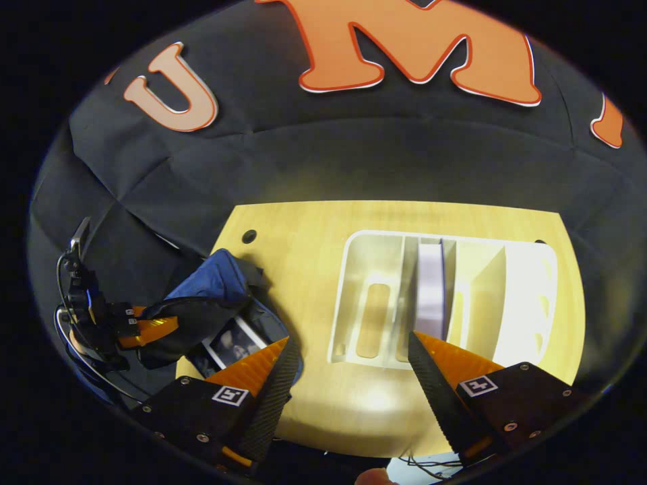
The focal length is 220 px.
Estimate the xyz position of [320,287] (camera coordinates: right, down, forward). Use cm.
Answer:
(-0.8, 12.0, 50.2)

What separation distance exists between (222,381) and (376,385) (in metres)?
0.392

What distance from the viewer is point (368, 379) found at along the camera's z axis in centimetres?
35.0

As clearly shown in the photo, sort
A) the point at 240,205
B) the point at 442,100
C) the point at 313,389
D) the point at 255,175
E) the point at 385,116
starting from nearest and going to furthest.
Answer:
the point at 442,100, the point at 385,116, the point at 313,389, the point at 255,175, the point at 240,205

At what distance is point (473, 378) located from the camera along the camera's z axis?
0.063 m

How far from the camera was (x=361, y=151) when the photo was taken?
16.02 inches

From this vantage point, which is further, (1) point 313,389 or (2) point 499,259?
(1) point 313,389

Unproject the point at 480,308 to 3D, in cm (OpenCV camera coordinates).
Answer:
(29.2, 14.0, 31.0)

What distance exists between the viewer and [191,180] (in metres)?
0.616

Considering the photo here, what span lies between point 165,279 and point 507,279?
1099 mm

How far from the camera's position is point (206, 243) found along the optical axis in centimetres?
87.7

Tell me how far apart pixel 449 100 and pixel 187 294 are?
28.77 inches

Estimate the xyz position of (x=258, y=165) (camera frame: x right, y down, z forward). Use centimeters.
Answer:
(-17.1, -22.5, 50.8)

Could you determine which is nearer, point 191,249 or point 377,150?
point 377,150

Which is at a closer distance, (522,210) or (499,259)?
(499,259)

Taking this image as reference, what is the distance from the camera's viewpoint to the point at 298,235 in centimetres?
61.1

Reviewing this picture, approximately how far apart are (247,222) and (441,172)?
24.25 inches

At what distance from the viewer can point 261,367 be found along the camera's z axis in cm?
10.0

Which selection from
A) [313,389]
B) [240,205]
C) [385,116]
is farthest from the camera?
[240,205]

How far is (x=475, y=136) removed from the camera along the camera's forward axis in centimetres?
27.7

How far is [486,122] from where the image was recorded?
0.237 metres

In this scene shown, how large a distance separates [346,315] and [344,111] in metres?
0.413

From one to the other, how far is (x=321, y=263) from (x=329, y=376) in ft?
1.014
